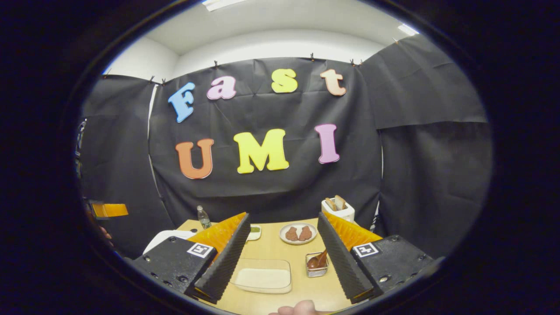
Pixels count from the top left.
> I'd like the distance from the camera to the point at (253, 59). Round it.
35 inches
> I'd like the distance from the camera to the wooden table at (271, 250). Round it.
21 inches
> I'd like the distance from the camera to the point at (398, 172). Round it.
30 inches
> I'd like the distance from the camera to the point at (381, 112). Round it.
33 inches
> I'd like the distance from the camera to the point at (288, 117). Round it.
37 inches
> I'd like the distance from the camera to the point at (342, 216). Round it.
21 inches
